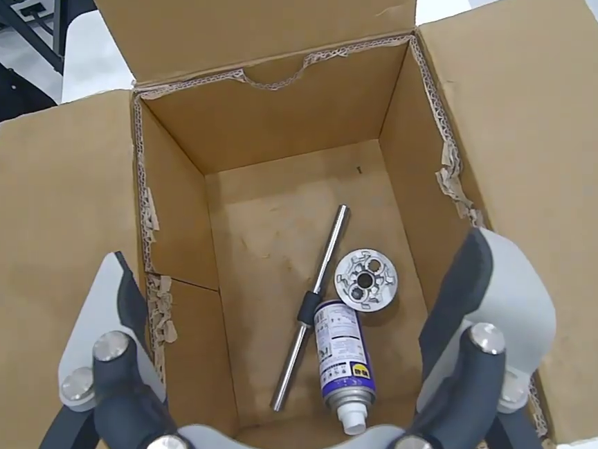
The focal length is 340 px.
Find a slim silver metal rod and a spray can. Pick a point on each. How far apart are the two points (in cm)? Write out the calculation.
Slim silver metal rod: at (290, 366), depth ≈ 32.6 cm
Spray can: at (345, 366), depth ≈ 26.6 cm
Offset across the image ≈ 5.5 cm
Depth offset = 32.6 − 26.6 = 6.0 cm
Straight-line distance = √(offset across the image² + depth offset²) = √(5.5² + 6.0²) = 8.1 cm
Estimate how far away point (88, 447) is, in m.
0.075
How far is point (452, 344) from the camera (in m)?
0.078
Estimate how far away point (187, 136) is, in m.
0.331
